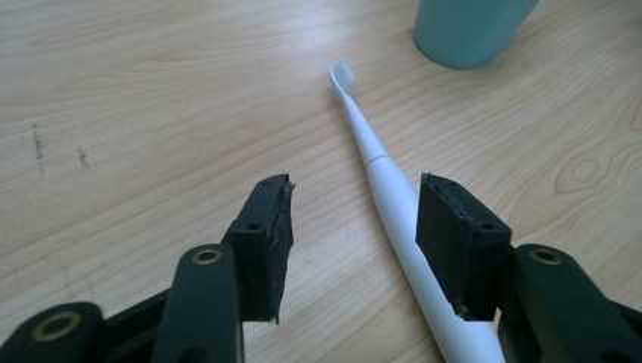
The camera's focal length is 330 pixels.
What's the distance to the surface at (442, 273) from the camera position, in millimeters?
About 85 millimeters
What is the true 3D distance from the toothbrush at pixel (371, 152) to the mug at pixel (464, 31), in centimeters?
About 12.2 centimeters
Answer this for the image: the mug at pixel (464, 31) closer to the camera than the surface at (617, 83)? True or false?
True
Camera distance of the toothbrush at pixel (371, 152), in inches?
About 7.6 inches
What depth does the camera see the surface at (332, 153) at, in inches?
About 8.2 inches
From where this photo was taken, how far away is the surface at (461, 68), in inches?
About 10.2 inches
